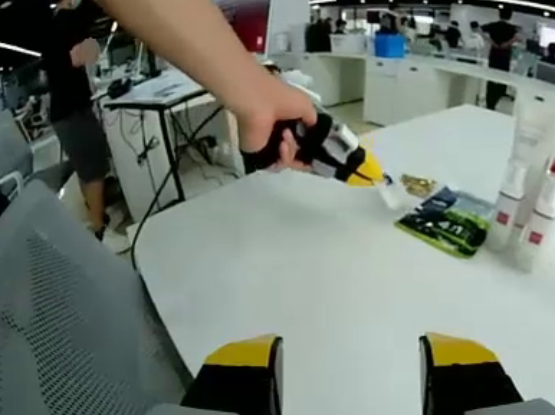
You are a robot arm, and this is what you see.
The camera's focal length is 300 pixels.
Operator: What's the camera depth reading for point (424, 81)? Give it in cm. Just the number.
Robot: 236.0
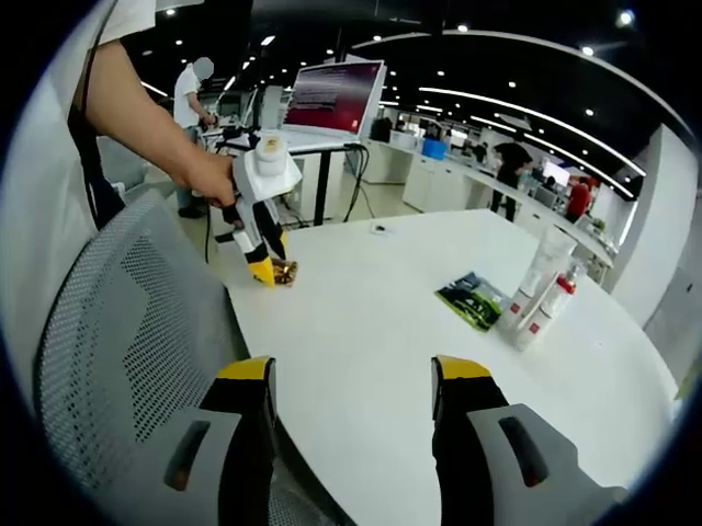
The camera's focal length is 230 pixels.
Operator: What's the camera depth reading for point (372, 88)? Give it in cm. Just the number.
Robot: 46.3
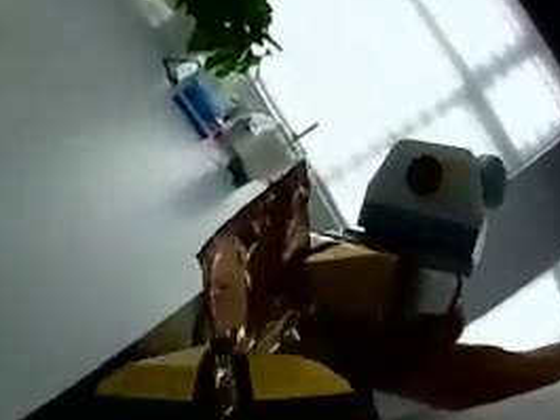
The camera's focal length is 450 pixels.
Operator: What's the camera depth reading for point (537, 32)? Give it in cm. Just the number.
Robot: 237.6
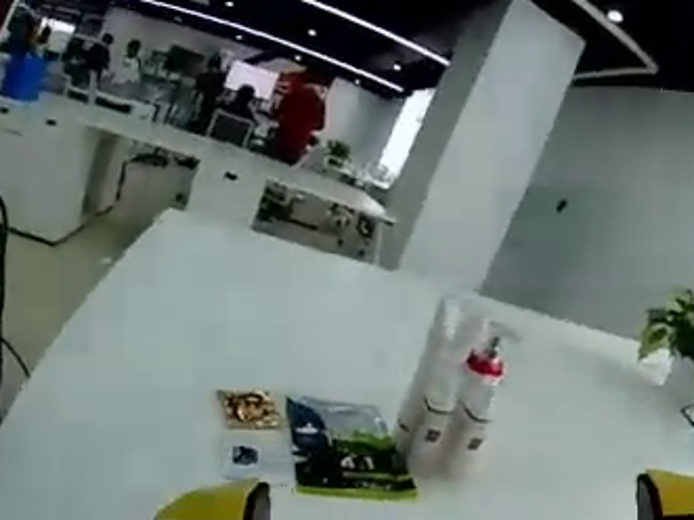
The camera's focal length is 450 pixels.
Operator: What's the camera depth reading for point (504, 428)? Give it in cm. Just the number.
Robot: 55.3
